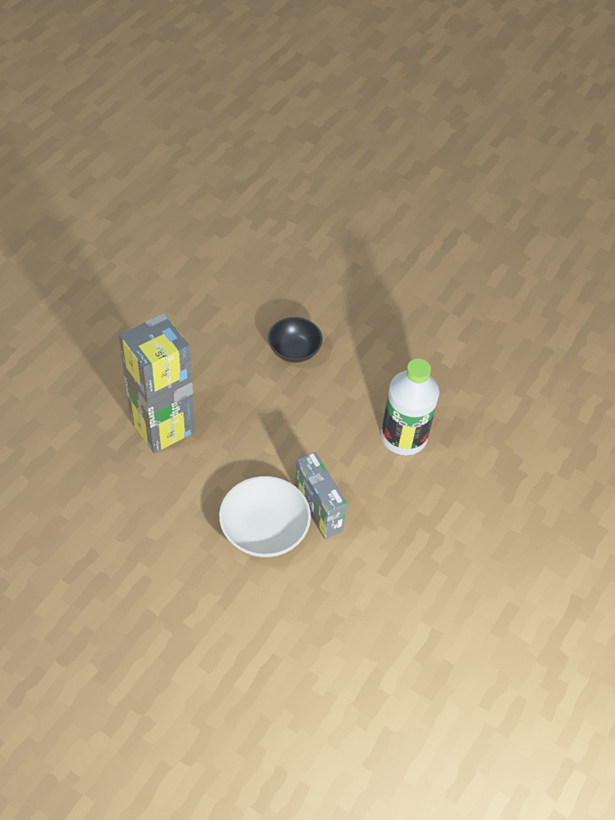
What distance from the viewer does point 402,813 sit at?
123.4 centimetres

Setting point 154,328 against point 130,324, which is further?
point 130,324

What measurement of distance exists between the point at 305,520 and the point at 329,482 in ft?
0.212

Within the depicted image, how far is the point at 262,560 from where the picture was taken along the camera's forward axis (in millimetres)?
1407

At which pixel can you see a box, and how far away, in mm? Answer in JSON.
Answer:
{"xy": [321, 495], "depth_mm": 1382}

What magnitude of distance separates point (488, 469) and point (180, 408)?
42.9cm

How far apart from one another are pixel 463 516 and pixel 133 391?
1.531 feet

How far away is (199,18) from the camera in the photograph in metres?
2.045

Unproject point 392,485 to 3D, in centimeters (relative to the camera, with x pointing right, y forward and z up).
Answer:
(11.5, 148.1, -10.2)

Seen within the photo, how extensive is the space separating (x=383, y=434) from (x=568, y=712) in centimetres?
43.7

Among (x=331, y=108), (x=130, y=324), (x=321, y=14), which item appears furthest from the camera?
(x=321, y=14)

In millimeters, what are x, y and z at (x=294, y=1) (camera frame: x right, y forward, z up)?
(-25, 2091, 781)

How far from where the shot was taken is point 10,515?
4.678ft

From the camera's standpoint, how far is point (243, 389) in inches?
61.44

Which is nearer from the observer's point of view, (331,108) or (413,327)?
(413,327)

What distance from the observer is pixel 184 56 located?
1980 mm

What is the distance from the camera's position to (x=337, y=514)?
1388mm

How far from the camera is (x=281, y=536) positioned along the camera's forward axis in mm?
1423
